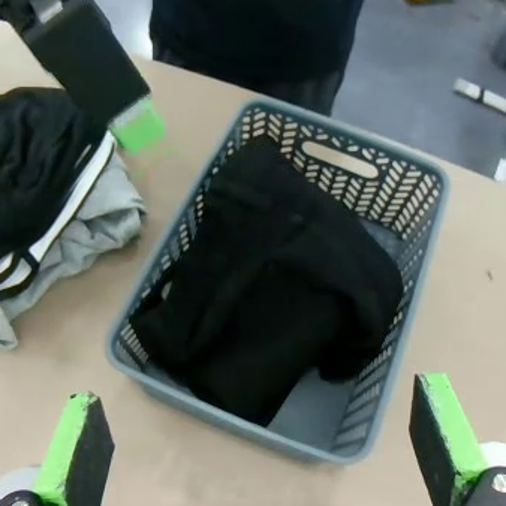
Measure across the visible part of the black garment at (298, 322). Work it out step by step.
Actual size ≈ 20.2 cm
Endpoints: (195, 236), (358, 372)
Size in the image = √((358 − 195)² + (372 − 236)²) = 212 px
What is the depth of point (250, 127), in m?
0.556
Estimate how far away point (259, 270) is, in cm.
42.9
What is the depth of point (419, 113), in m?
1.939
